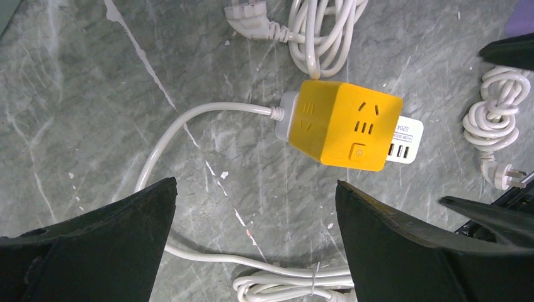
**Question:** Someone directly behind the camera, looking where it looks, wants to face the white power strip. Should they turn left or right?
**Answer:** right

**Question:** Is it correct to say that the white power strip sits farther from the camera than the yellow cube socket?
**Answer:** yes

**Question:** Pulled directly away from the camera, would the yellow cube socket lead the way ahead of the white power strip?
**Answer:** no

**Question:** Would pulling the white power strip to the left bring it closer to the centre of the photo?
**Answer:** yes

